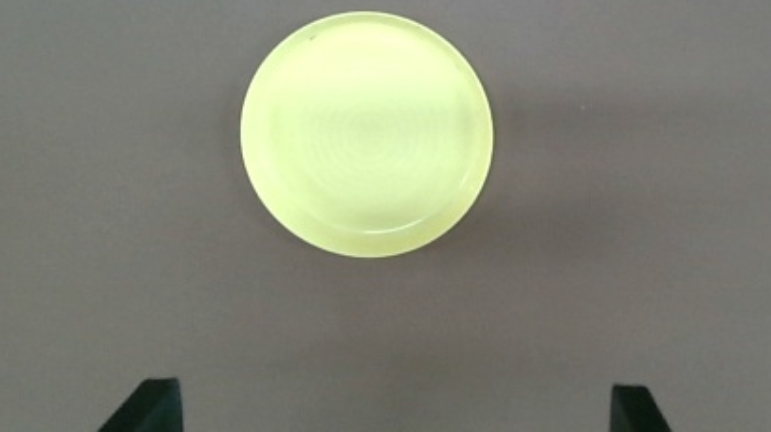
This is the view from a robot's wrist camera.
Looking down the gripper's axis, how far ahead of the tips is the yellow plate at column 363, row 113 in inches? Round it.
15

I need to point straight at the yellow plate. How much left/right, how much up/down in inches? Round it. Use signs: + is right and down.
(-2, -1)

